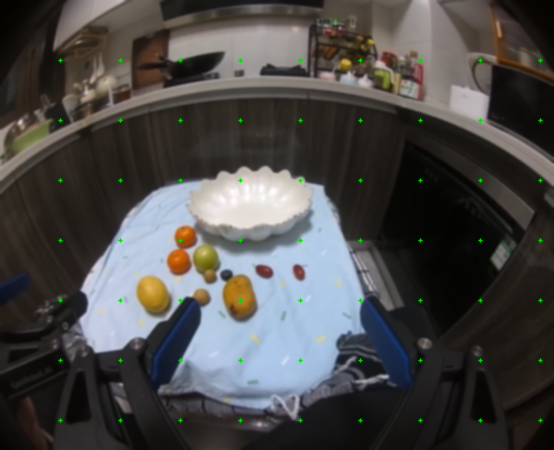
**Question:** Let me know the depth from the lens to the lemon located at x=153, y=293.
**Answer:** 274 mm

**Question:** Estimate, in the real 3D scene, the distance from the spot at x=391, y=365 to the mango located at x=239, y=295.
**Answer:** 251 mm

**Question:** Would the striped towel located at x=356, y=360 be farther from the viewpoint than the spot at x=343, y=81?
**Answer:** no

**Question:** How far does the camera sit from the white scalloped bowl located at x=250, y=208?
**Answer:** 539 mm

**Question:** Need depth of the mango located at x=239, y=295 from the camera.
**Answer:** 296 mm

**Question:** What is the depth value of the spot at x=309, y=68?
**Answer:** 923 mm

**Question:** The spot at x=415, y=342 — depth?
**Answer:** 66 mm

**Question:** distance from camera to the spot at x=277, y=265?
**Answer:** 390 mm

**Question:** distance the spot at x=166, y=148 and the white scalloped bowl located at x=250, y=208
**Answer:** 492 mm

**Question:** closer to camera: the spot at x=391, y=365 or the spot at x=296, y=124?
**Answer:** the spot at x=391, y=365

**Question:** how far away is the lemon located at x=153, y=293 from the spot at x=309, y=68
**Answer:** 1292 mm

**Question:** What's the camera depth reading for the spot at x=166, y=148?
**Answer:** 707 mm

